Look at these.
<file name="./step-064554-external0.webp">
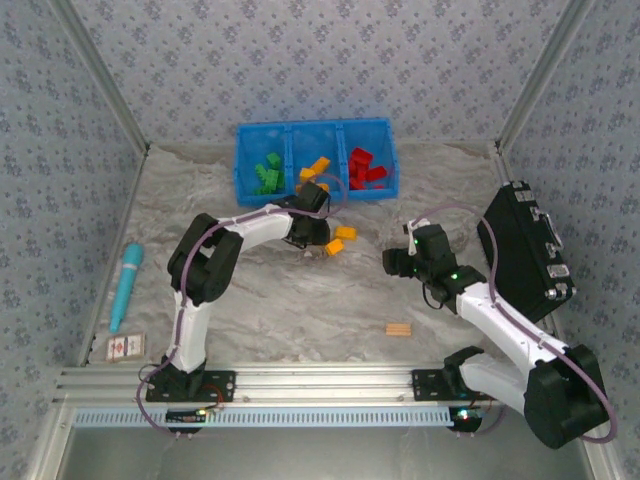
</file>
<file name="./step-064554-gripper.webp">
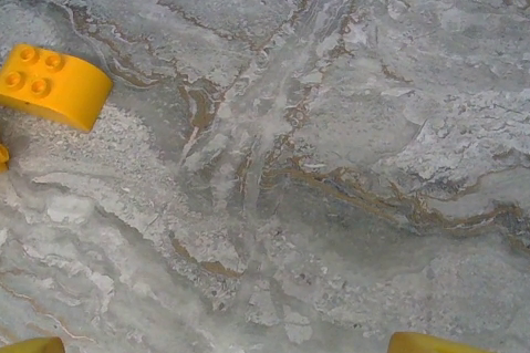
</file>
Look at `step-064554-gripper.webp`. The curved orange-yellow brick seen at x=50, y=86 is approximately 35 mm in width.
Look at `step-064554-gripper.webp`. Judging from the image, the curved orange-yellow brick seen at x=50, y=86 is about 58 mm long.
